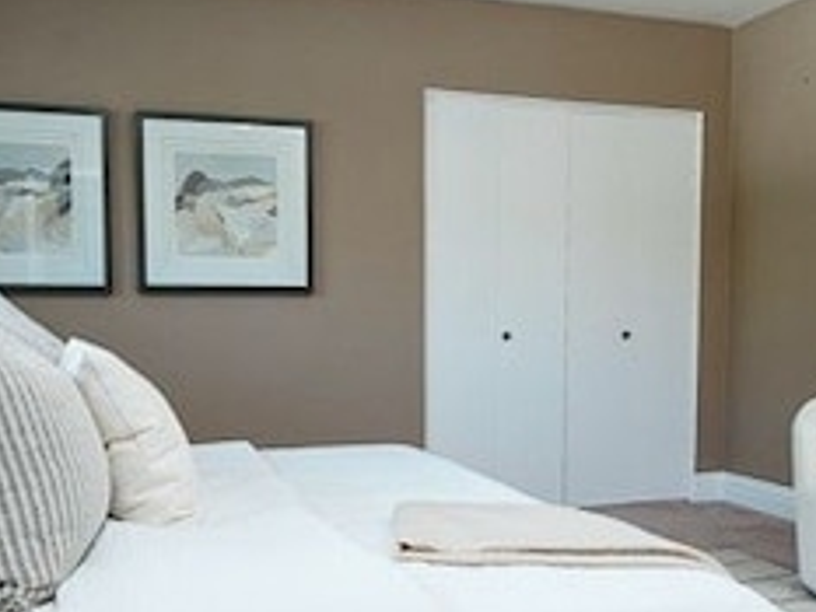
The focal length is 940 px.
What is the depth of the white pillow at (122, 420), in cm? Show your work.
Edge pixels: (106, 348), (168, 525)
True size ≈ 34.1 cm
Apparent size = √((168 - 106)² + (525 - 348)²) = 188 px
Depth = focal length × true size / apparent size = 940 × 34.1 / 188 = 170.5 cm
